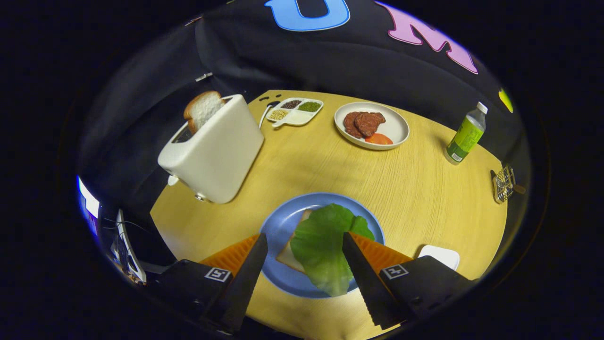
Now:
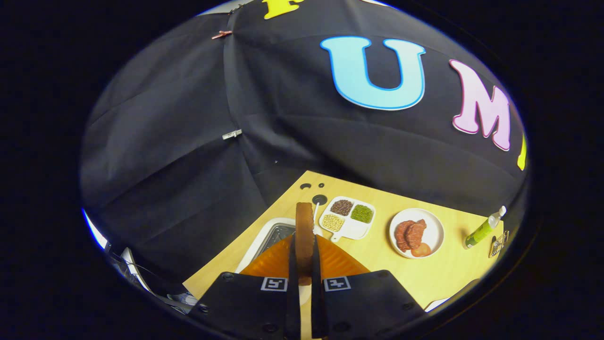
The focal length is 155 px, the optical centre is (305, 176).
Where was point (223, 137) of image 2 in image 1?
[196, 80]
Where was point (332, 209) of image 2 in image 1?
[281, 107]
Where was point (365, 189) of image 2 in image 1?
[319, 93]
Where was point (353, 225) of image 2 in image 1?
[297, 114]
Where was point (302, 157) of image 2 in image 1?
[265, 81]
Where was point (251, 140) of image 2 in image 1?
[221, 78]
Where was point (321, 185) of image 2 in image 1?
[278, 96]
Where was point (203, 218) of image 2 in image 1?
hidden
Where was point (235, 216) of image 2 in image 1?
hidden
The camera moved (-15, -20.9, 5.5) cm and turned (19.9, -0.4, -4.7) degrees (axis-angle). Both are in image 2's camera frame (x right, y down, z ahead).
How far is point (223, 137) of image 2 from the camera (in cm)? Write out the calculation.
In image 1: (196, 80)
Lens distortion: too large to triangulate
Depth by eye ≈ 62.7 cm
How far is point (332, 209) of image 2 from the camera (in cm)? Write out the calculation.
In image 1: (281, 107)
Lens distortion: too large to triangulate
Depth by eye ≈ 47.3 cm
